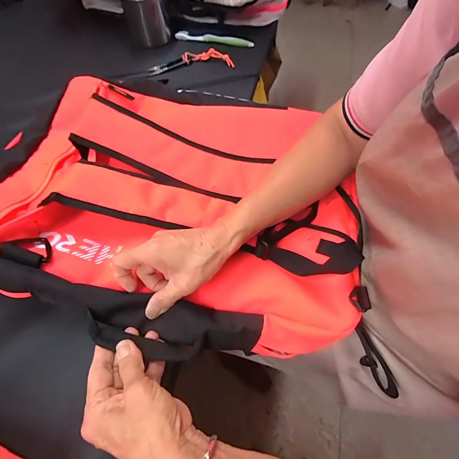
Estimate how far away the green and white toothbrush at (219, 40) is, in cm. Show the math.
Opposite edges: (174, 34), (253, 43)
Real span across the line of sight ~ 18.6 cm
Span in pixels = sqrt((253 - 174)**2 + (43 - 34)**2) = 80 px
Focal length ~ 260 px
Depth = focal length * real span / span in pixels = 260 * 18.6 / 80 = 60.5 cm
